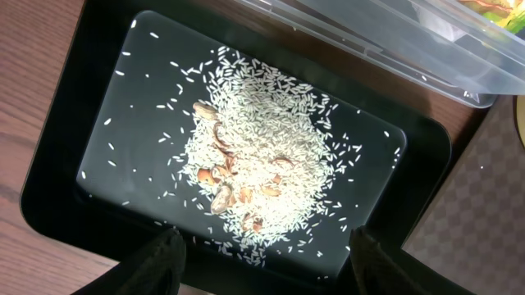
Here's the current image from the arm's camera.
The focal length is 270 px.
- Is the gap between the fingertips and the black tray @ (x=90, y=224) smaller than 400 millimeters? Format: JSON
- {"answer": true}
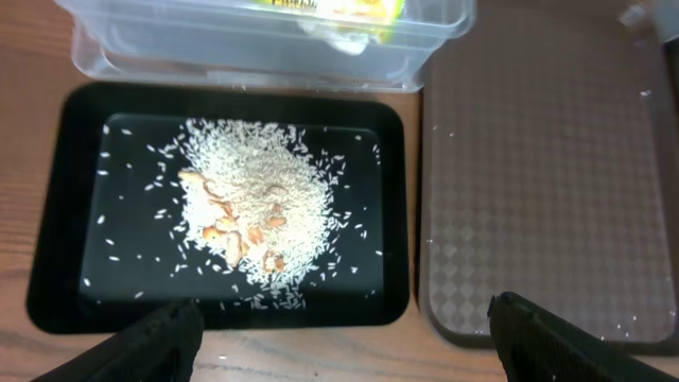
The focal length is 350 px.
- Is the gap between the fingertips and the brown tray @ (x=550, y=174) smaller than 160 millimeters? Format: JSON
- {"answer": false}
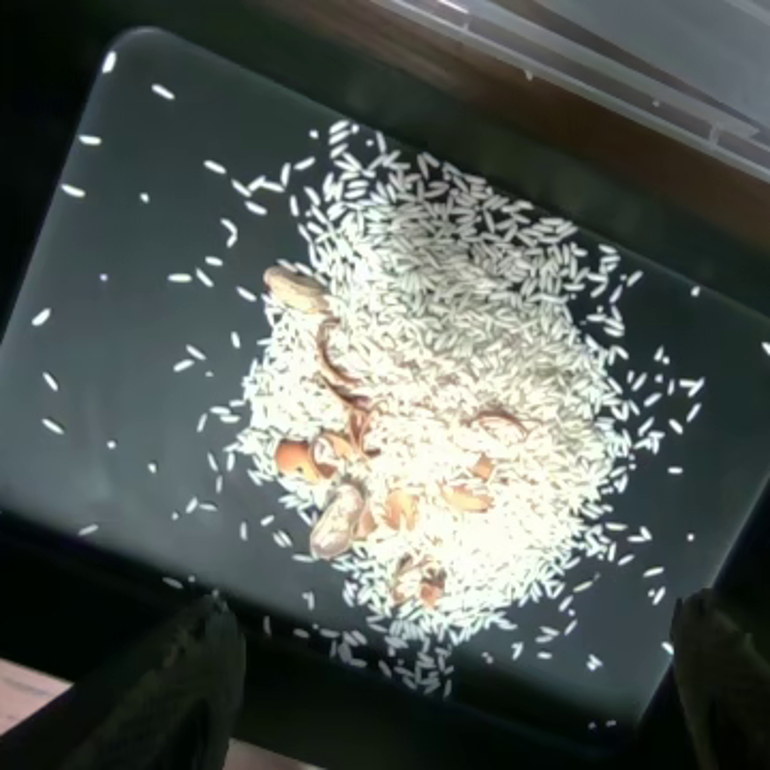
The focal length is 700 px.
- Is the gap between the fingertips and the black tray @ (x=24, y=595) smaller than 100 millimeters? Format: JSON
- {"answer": false}
